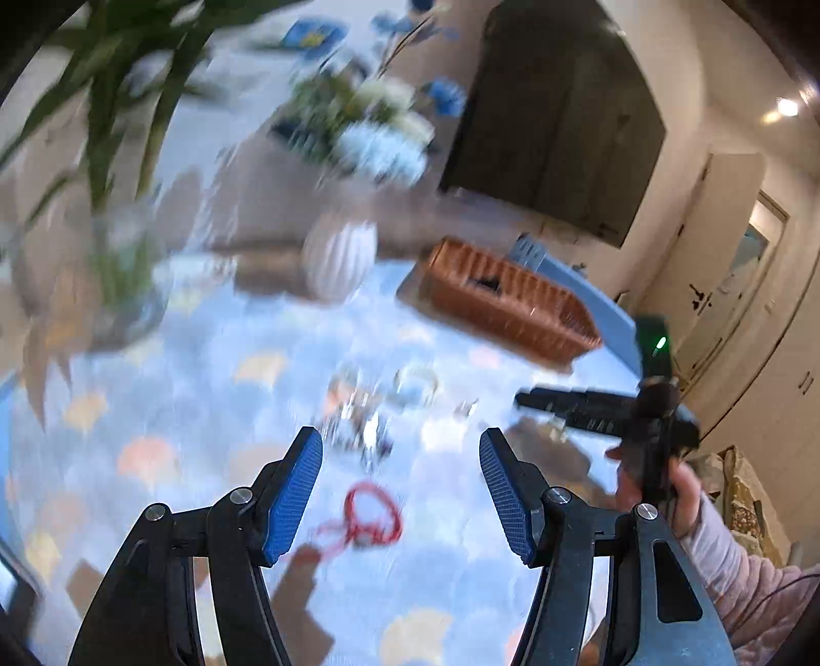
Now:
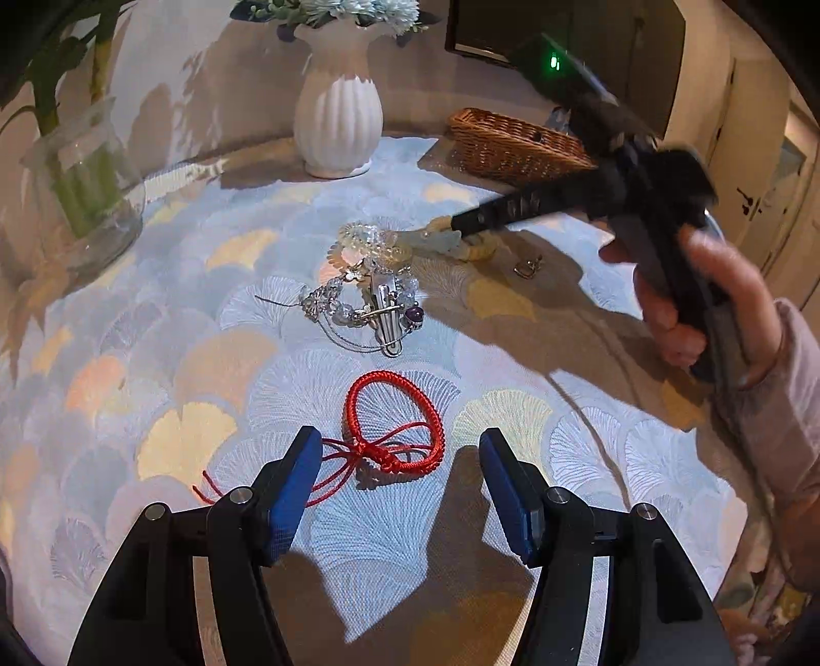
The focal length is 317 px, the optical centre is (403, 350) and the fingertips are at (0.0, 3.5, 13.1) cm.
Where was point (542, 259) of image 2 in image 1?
[476, 403]
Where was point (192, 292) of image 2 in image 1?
[225, 400]
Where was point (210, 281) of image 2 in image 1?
[239, 393]
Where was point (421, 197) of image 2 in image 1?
[396, 340]
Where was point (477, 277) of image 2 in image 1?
[429, 419]
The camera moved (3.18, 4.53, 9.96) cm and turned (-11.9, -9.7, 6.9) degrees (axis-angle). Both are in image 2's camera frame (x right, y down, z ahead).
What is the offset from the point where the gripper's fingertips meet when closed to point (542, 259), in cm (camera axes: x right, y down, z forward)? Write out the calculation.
Match in image 1: (476, 403)
Lens distortion: too large to triangulate
Estimated depth ≈ 22.4 cm
Right of the camera ≈ 10.9 cm
Down from the camera ≈ -7.1 cm
From the fingertips = (right, down, depth) - fingertips = (10.9, -7.1, 22.4) - (0.0, 3.5, 13.1) = (10.9, -10.6, 9.3) cm
Between the fingers? no
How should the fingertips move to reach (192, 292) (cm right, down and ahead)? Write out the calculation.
Match in image 1: (225, 400)
Lens distortion: too large to triangulate
Estimated depth ≈ 17.6 cm
Right of the camera ≈ -14.2 cm
Down from the camera ≈ -3.9 cm
From the fingertips = (right, down, depth) - fingertips = (-14.2, -3.9, 17.6) - (0.0, 3.5, 13.1) = (-14.2, -7.4, 4.5) cm
Between the fingers? no
